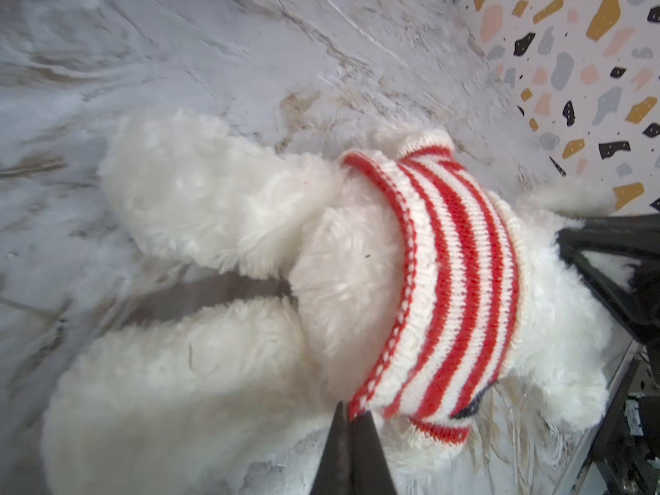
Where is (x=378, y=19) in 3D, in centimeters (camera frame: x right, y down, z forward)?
(7.2, -30.7, 41.3)

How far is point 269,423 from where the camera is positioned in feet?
0.35

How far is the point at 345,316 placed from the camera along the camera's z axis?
0.10m

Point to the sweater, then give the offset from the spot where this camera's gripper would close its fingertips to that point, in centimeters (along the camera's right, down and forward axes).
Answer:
(454, 279), offset (4.0, -4.4, 0.9)

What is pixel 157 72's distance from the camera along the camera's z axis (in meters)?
0.22

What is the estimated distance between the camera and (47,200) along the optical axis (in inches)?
6.30

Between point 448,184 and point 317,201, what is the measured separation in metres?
0.06

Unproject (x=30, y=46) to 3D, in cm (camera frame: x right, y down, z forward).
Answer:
(-18.1, -11.4, 19.1)

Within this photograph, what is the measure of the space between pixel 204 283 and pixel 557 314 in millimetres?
203

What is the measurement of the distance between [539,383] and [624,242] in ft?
0.28

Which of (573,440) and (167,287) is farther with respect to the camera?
(573,440)

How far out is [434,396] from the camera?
0.10 meters

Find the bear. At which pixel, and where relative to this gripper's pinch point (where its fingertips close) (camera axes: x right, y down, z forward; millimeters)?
[217, 205], offset (-52, -71, 26)

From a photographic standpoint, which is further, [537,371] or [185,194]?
[537,371]

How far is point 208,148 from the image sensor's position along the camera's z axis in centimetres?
12.1

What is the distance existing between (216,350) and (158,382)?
0.02m

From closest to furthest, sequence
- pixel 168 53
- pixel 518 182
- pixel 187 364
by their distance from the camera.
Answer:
1. pixel 187 364
2. pixel 168 53
3. pixel 518 182

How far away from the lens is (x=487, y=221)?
4.44 inches

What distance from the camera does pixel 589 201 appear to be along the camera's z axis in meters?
0.16
